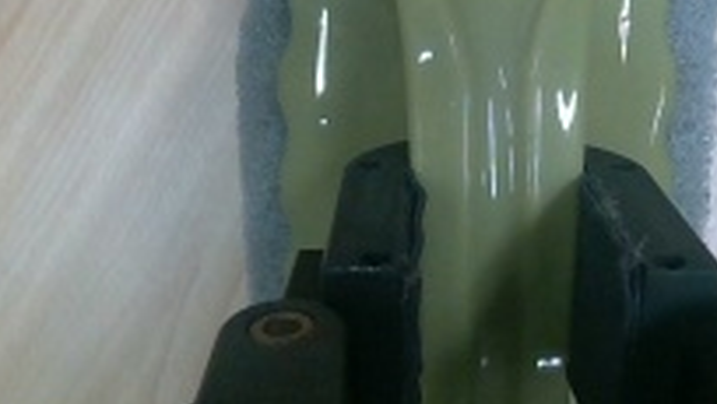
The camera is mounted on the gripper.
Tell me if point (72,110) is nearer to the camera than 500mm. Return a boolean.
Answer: True
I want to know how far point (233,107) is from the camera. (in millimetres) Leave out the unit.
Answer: 234
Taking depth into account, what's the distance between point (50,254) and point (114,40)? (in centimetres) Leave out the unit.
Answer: 7.0
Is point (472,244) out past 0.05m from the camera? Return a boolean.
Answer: True
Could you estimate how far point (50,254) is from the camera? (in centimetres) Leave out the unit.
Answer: 24.9
